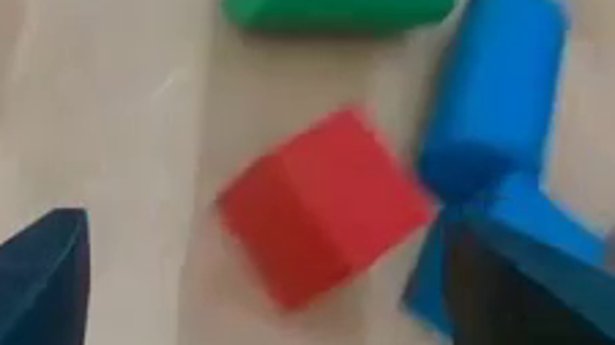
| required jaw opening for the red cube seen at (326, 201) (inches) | 1.5 |
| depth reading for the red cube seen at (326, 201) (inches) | 7.1 |
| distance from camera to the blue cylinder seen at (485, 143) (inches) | 8.3 |
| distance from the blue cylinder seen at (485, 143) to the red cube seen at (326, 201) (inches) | 2.1 |
